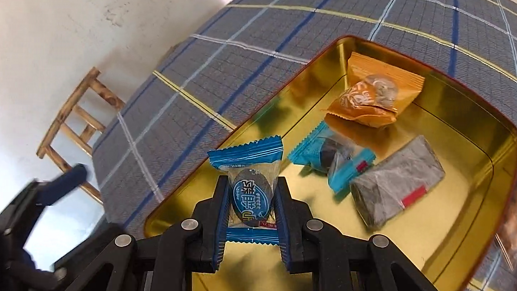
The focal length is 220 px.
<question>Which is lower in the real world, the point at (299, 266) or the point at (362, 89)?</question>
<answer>point at (362, 89)</answer>
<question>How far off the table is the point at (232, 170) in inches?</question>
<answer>2.7</answer>
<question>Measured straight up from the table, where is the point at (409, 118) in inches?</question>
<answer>0.0</answer>
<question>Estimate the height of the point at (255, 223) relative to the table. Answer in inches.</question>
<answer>2.2</answer>
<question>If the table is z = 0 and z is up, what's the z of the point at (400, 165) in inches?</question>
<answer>1.1</answer>
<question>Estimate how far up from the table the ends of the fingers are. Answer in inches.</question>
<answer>1.9</answer>
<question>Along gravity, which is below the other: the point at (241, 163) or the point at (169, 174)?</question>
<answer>point at (169, 174)</answer>
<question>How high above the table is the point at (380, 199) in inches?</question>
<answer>1.1</answer>
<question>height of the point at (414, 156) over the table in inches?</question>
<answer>1.1</answer>
